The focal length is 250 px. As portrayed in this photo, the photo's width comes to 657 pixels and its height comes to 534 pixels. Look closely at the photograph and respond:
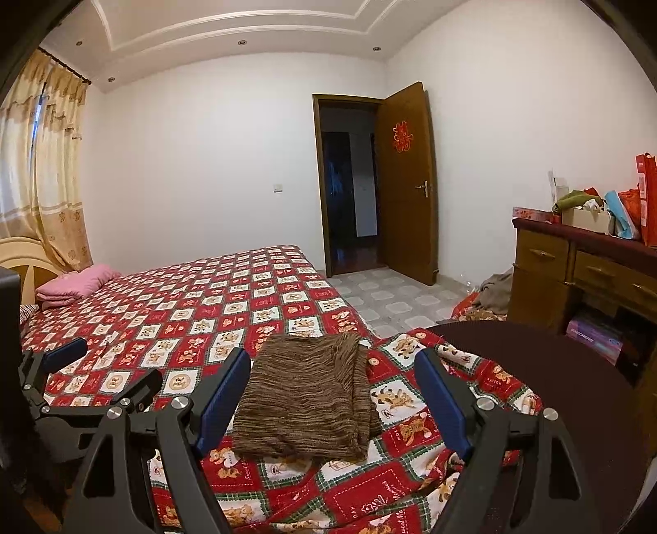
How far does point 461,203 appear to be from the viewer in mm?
1856

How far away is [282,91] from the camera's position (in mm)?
1983

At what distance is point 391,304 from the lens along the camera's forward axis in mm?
2065

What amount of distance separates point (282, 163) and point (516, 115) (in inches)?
80.94

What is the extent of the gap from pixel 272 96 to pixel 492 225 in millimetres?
2333

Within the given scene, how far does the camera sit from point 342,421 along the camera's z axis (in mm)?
285

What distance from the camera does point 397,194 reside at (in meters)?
2.57

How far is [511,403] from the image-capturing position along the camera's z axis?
0.27 metres

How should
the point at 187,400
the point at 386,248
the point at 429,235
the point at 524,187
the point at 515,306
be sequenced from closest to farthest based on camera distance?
the point at 187,400 → the point at 515,306 → the point at 524,187 → the point at 429,235 → the point at 386,248

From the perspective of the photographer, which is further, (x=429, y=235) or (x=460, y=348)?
(x=429, y=235)

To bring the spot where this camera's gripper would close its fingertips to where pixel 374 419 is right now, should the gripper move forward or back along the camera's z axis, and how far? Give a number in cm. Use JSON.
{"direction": "forward", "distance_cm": 17.4}

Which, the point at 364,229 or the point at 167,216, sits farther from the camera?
the point at 364,229

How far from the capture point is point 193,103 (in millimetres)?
1708

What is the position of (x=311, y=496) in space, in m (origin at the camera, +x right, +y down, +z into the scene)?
(-0.023, 0.249, 0.217)

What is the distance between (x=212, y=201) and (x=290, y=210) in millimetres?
757

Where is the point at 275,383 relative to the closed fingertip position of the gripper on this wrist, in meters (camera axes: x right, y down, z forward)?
(-0.091, 0.127, 0.256)

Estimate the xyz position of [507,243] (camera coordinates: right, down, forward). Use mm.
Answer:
(1279, -290, 1489)

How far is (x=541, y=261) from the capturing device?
809 millimetres

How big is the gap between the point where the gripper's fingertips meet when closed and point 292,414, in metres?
0.26

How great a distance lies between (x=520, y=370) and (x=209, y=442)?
0.48 m

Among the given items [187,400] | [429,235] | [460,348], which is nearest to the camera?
[187,400]

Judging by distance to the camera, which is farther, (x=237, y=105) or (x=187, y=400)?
(x=237, y=105)

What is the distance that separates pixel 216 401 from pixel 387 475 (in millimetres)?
250

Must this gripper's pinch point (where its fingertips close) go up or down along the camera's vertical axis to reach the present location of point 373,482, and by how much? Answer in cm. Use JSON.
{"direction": "down", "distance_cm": 18.8}

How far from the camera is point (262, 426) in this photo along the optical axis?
0.33 meters

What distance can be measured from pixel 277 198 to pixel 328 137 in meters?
1.22

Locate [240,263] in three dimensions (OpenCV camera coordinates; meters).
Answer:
(-0.488, -0.110, 1.308)
